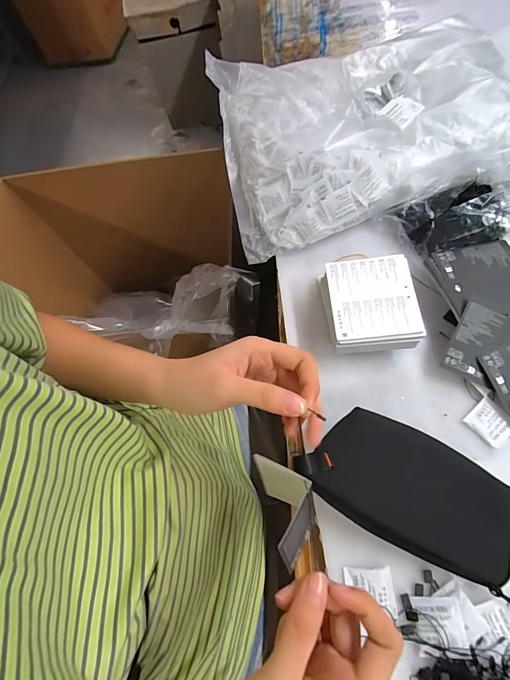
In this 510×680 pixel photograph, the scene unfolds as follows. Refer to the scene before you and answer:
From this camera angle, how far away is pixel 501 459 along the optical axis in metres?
0.33

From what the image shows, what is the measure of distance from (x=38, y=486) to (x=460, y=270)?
1.501 feet

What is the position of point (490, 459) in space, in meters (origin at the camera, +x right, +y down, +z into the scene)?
(0.244, 0.122, 0.334)

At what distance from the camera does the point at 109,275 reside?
1283mm

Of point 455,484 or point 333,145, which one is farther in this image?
point 333,145

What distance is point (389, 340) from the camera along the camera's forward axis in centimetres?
35.5

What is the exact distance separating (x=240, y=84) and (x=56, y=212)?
2.418 feet

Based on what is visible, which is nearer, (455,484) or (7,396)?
(7,396)

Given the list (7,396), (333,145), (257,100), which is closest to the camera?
(7,396)

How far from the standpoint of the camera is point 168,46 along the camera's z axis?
1.82m

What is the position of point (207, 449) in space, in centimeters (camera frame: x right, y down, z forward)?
(-5.0, 12.2, 38.3)

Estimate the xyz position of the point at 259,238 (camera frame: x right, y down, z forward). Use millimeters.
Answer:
(11, -141, 484)

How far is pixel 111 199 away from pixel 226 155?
628mm

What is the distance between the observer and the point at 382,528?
0.917 feet

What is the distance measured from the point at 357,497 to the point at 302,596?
10.7 cm

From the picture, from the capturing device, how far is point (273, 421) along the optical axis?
47.4 cm

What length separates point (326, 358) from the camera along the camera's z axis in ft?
1.34

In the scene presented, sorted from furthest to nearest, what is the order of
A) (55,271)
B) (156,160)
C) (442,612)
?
1. (55,271)
2. (156,160)
3. (442,612)

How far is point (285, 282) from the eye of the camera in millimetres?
467

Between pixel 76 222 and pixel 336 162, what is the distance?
91.6 centimetres

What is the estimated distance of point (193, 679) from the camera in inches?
12.00

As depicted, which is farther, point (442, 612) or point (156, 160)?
point (156, 160)

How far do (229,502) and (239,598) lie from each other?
0.10 m
